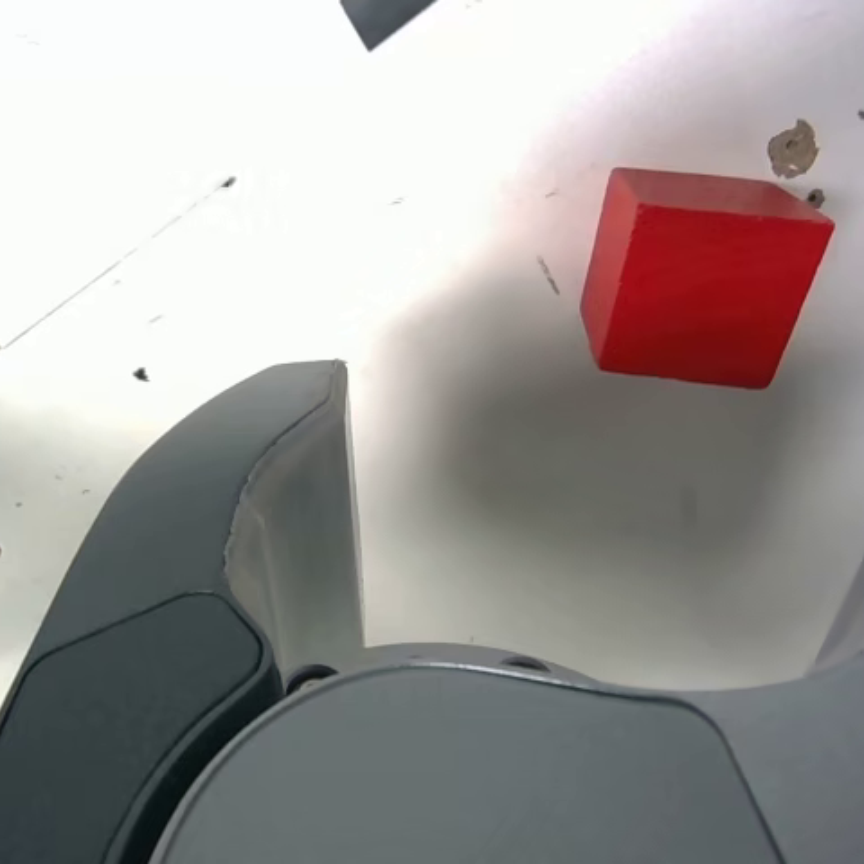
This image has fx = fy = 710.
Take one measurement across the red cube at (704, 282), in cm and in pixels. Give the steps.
True size: about 5.0 cm
Edges: (692, 381), (718, 177)
Size in the image = sqrt((718 - 692)^2 + (381 - 177)^2) = 206 px
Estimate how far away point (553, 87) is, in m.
0.174
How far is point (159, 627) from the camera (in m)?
0.072
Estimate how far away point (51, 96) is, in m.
0.198
